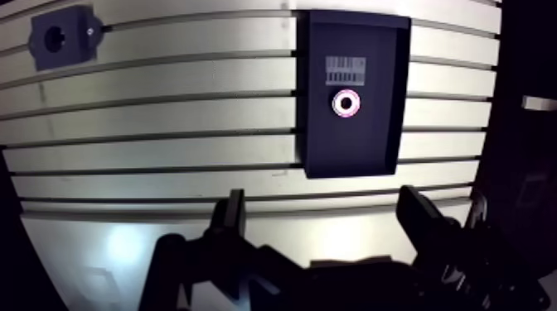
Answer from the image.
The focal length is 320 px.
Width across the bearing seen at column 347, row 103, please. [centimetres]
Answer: 3.7
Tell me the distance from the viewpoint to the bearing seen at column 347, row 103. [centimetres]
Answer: 38.7
